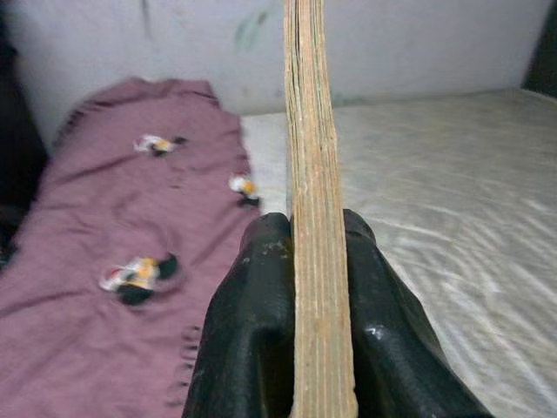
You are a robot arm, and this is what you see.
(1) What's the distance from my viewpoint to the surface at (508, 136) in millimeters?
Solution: 1067 mm.
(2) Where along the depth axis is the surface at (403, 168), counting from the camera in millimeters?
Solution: 897 mm.
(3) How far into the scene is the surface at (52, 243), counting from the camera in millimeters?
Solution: 637 mm.
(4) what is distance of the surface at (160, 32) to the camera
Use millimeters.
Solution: 1059 mm.
